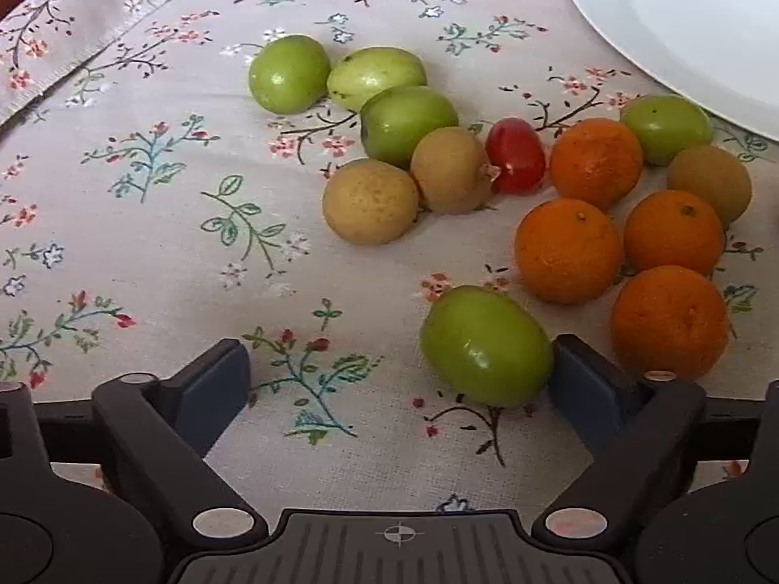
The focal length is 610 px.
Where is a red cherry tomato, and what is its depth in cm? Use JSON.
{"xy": [514, 149], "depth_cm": 19.9}
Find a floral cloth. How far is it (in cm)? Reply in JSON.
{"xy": [85, 207], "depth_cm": 20.6}
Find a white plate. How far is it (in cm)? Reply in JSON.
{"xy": [716, 18], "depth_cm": 28.2}
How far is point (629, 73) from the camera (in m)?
0.254
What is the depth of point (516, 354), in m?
0.141
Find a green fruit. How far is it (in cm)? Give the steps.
Position in the image: (479, 338)
Edge pixels: (434, 301), (538, 392)
Apparent size = sqrt((538 - 434)^2 + (392 - 301)^2) = 138 px
True size: about 3.6 cm
Depth = focal length * true size / apparent size = 610 * 3.6 / 138 = 15.9 cm
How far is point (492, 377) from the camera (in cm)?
14.2
